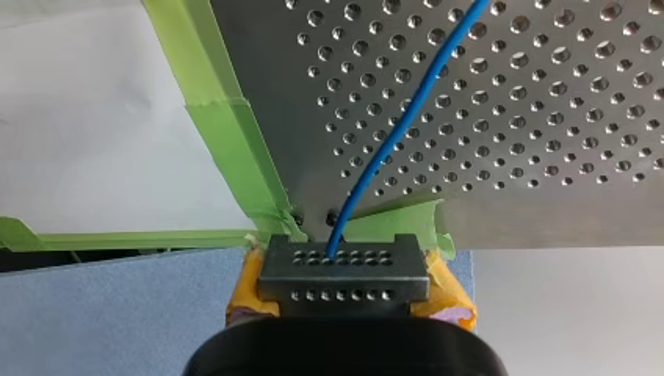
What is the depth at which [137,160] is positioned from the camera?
0.36 m

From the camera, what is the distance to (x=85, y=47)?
0.29 meters

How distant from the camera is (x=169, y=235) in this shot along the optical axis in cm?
43.0

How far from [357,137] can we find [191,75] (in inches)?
4.33

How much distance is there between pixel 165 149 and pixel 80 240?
0.18 meters

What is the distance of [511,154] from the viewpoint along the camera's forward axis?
0.29 metres

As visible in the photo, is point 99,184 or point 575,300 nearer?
point 99,184

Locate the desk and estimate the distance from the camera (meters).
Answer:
[547, 118], 0.273 meters

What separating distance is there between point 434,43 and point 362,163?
0.10 meters

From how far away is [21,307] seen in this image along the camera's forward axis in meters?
0.49

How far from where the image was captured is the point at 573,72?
25.1 centimetres

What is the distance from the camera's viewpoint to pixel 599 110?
26.6 cm

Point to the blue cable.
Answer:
[392,144]

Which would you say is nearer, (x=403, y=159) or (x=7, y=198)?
(x=403, y=159)

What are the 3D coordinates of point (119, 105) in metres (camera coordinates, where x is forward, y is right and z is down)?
(0.322, -0.146, -0.065)

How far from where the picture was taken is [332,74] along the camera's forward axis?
27.4cm

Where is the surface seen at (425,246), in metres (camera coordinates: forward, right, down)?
(0.342, 0.066, 0.033)

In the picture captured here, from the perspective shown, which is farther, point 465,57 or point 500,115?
point 500,115

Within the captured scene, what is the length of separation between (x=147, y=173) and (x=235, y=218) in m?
0.08
